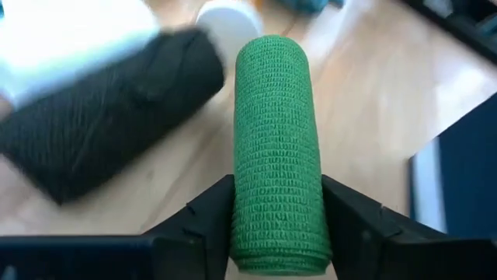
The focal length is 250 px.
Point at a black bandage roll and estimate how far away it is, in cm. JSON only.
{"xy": [73, 137], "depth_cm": 9.2}
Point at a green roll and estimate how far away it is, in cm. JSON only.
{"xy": [280, 238], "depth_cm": 7.5}
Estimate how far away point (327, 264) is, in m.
0.080
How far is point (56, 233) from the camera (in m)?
0.104
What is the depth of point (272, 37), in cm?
11.1
